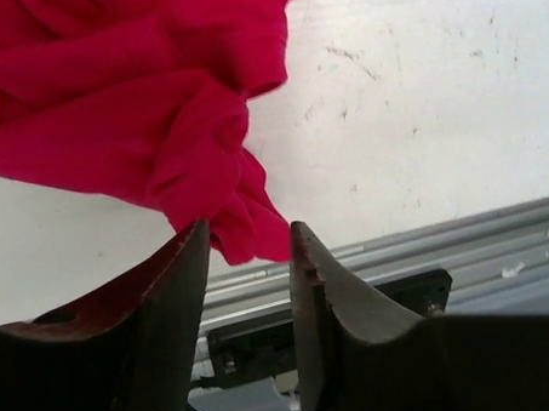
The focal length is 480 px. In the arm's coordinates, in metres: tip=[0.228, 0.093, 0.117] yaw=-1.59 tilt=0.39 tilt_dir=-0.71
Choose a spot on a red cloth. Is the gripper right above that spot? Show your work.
Red cloth: pixel (83, 33)
Spot straight below the gripper: (221, 154)
Error right in the image ≈ -0.046 m
Error up in the image ≈ 0.043 m
Image right, in the arm's axes = (cos(yaw), sin(yaw)) = (cos(-1.59), sin(-1.59)) = (-0.019, -1.000)
Image up, in the arm's axes = (-sin(yaw), cos(yaw)) = (1.000, -0.019)
Move = error right × image right + error up × image up = -0.046 × (-0.019, -1.000) + 0.043 × (1.000, -0.019) = (0.044, 0.045) m
Target = tip + move = (0.228, 0.093) + (0.044, 0.045) = (0.272, 0.138) m
Length of the move = √(0.044² + 0.045²) = 0.063 m
Lined up (within 0.02 m)? 0.063 ≥ 0.02, so no
